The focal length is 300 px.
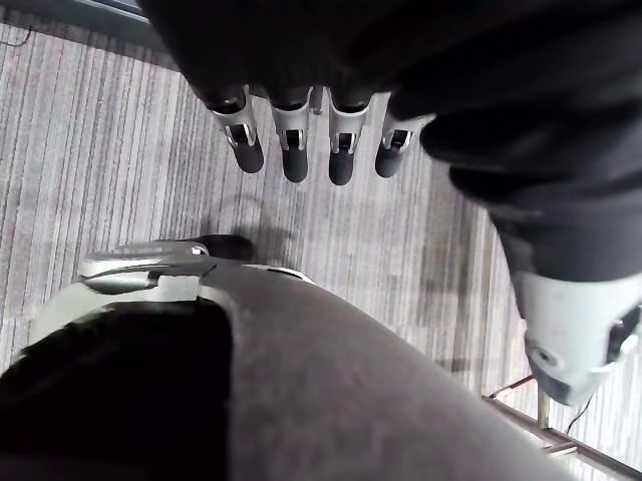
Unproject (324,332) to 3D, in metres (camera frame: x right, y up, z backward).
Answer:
(-0.002, -0.025, -0.092)

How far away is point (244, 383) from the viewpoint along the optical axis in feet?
0.238

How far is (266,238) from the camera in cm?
62.3

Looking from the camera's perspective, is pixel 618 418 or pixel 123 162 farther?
pixel 618 418

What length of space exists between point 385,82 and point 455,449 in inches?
3.07

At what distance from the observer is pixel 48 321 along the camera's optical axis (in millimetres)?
129

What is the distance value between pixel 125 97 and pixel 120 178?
5.66 inches

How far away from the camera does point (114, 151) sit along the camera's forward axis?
1.749 feet

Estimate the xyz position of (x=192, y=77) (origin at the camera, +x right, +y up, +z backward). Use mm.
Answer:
(-36, 45, -79)

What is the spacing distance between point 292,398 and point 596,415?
4.532ft

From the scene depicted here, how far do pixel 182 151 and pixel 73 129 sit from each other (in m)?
0.166

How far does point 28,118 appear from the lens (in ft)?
1.601

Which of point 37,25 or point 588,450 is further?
point 588,450

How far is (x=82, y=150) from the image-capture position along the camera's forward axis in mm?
517

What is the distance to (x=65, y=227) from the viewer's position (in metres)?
0.510

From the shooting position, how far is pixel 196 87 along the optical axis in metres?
0.088

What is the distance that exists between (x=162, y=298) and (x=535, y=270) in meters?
0.129

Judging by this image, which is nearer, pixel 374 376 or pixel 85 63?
pixel 374 376

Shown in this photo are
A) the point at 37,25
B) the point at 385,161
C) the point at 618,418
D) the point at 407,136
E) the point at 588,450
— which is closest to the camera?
the point at 407,136

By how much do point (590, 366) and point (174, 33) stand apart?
15.2 centimetres

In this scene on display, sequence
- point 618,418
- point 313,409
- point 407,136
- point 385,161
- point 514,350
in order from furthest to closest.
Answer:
point 618,418 → point 514,350 → point 385,161 → point 407,136 → point 313,409

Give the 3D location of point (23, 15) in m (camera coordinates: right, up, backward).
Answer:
(-0.495, 0.378, -0.473)

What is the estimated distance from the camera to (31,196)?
1.615 ft
